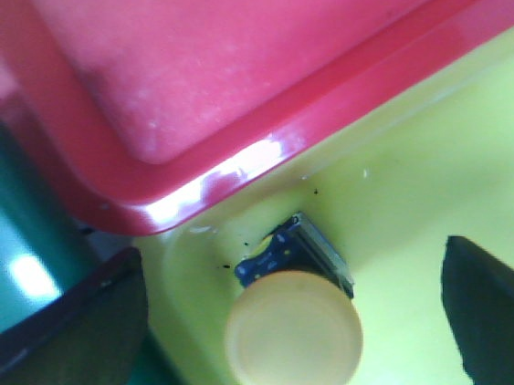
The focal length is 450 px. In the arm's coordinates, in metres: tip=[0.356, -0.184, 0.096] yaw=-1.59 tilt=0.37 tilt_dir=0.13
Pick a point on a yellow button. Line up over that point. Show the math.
Yellow button: at (294, 325)
Spot straight below the gripper: (298, 275)
Offset right in the image ≈ -0.002 m
Offset up in the image ≈ -0.014 m
Image right, in the arm's axes = (cos(yaw), sin(yaw)) = (cos(-1.59), sin(-1.59)) = (-0.019, -1.000)
Image up, in the arm's axes = (-sin(yaw), cos(yaw)) = (1.000, -0.019)
Move = offset right * image right + offset up * image up = -0.002 * (-0.019, -1.000) + (-0.014) * (1.000, -0.019) = (-0.014, 0.002) m
New position = tip + move = (0.356, -0.184) + (-0.014, 0.002) = (0.342, -0.182) m
Distance to move = sqrt((-0.014)^2 + 0.002^2) = 0.014 m
Lined up before the move (within 0.02 m)? 0.014 < 0.02, so yes
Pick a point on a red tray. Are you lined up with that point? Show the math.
Red tray: at (229, 48)
Spot straight below the gripper: (298, 275)
Offset right in the image ≈ -0.029 m
Offset up in the image ≈ 0.077 m
Image right, in the arm's axes = (cos(yaw), sin(yaw)) = (cos(-1.59), sin(-1.59)) = (-0.019, -1.000)
Image up, in the arm's axes = (-sin(yaw), cos(yaw)) = (1.000, -0.019)
Move = offset right * image right + offset up * image up = -0.029 * (-0.019, -1.000) + 0.077 * (1.000, -0.019) = (0.078, 0.028) m
New position = tip + move = (0.356, -0.184) + (0.078, 0.028) = (0.434, -0.156) m
Distance to move = sqrt(0.078^2 + 0.028^2) = 0.083 m
Lined up (within 0.02 m)? 0.083 >= 0.02, so no
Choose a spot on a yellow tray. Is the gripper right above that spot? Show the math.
Yellow tray: at (475, 176)
Spot straight below the gripper: (298, 275)
Offset right in the image ≈ 0.072 m
Offset up in the image ≈ 0.021 m
Image right, in the arm's axes = (cos(yaw), sin(yaw)) = (cos(-1.59), sin(-1.59)) = (-0.019, -1.000)
Image up, in the arm's axes = (-sin(yaw), cos(yaw)) = (1.000, -0.019)
Move = offset right * image right + offset up * image up = 0.072 * (-0.019, -1.000) + 0.021 * (1.000, -0.019) = (0.020, -0.072) m
New position = tip + move = (0.356, -0.184) + (0.020, -0.072) = (0.376, -0.256) m
Distance to move = sqrt(0.020^2 + (-0.072)^2) = 0.075 m
Lined up (within 0.02 m)? 0.075 >= 0.02, so no
